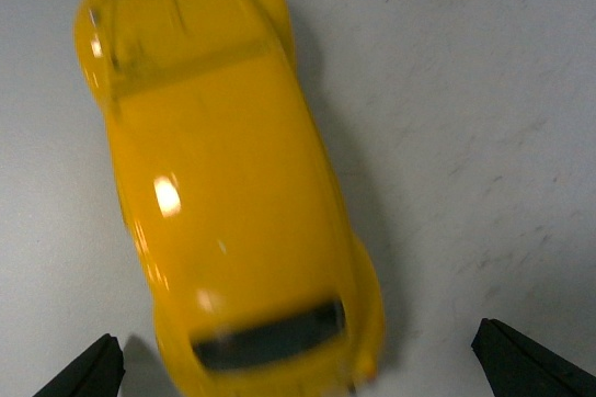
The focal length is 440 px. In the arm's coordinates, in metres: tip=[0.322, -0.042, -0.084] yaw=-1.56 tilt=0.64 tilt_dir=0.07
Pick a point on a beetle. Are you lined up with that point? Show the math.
Beetle: at (235, 216)
Where the gripper would land if it went straight down: (279, 341)
Error right in the picture ≈ -0.010 m
Error up in the picture ≈ 0.024 m
Picture right, in the arm's axes = (cos(yaw), sin(yaw)) = (cos(-1.56), sin(-1.56)) = (0.011, -1.000)
Picture up, in the arm's axes = (-sin(yaw), cos(yaw)) = (1.000, 0.011)
Move = error right * picture right + error up * picture up = -0.010 * (0.011, -1.000) + 0.024 * (1.000, 0.011) = (0.024, 0.010) m
Target = tip + move = (0.322, -0.042) + (0.024, 0.010) = (0.346, -0.032) m
Distance to move = sqrt(0.024^2 + 0.010^2) = 0.026 m
Lined up (within 0.02 m)? 0.026 >= 0.02, so no
